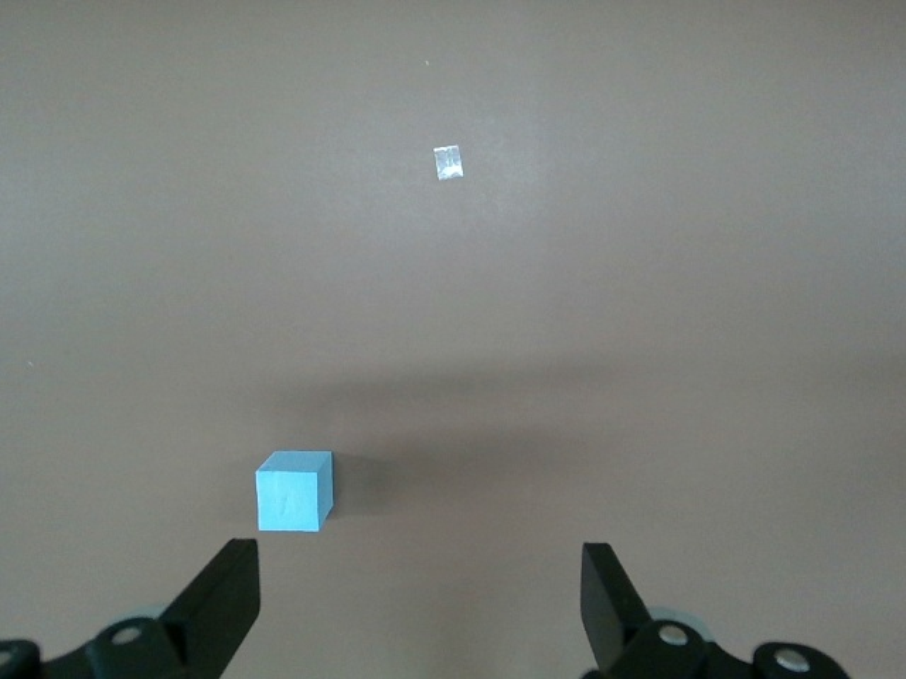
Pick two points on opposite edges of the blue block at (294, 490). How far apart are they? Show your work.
Physical size ~ 7.7 cm
Opposite edges: (294, 451), (294, 529)
Apparent size = 529 - 451 = 78 px
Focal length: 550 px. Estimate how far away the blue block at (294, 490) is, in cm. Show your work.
Depth = focal length * physical size / apparent size = 550 * 7.7 / 78 = 54.3 cm
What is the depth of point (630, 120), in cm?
52.0
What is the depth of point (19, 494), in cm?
59.1
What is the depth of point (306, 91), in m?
0.516
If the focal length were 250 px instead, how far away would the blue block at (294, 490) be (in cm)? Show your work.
Depth = focal length * physical size / apparent size = 250 * 7.7 / 78 = 24.7 cm
